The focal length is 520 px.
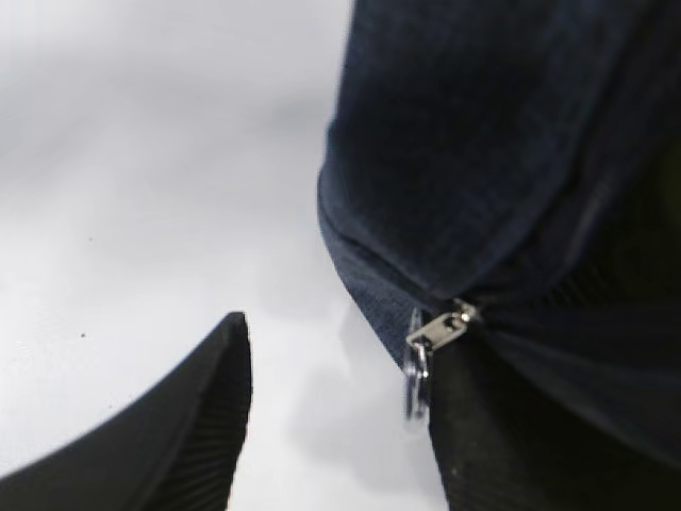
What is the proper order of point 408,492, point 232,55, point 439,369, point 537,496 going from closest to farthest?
point 537,496
point 439,369
point 408,492
point 232,55

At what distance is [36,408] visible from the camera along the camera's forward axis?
177 mm

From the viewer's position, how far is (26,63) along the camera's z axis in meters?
0.226

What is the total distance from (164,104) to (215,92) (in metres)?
0.022

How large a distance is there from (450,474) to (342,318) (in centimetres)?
9.5

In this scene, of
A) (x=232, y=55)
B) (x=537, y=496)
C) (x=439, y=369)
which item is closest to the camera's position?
(x=537, y=496)

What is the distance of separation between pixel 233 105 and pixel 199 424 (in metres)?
0.168

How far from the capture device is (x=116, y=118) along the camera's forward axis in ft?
0.714

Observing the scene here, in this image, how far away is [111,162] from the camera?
0.210m

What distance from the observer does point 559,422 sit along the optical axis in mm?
75

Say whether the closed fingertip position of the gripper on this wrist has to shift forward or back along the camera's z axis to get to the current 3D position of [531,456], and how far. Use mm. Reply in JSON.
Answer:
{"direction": "back", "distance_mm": 54}

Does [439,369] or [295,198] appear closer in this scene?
[439,369]

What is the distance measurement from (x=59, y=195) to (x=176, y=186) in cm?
4.4

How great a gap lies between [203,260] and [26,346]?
6.6 centimetres

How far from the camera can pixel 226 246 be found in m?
0.199

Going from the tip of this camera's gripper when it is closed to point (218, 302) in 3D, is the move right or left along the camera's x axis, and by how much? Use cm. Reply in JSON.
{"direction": "left", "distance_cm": 4.4}

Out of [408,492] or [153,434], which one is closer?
[153,434]

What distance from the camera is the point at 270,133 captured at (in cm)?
21.8

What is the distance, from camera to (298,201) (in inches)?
8.17

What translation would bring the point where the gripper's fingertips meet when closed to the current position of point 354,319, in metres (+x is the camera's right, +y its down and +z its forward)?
(0.006, 0.005, 0.071)

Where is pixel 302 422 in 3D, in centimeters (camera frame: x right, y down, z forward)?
(-1.4, 6.4, 17.9)

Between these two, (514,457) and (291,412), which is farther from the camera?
(291,412)

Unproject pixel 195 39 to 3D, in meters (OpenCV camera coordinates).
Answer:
(-0.065, -0.087, 0.233)

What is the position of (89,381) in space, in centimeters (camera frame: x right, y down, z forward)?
(-8.7, 5.0, 18.1)

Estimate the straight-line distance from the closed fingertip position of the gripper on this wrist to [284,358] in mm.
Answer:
71

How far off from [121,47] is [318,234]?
12.3cm

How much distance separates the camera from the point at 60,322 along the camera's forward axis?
18.7cm
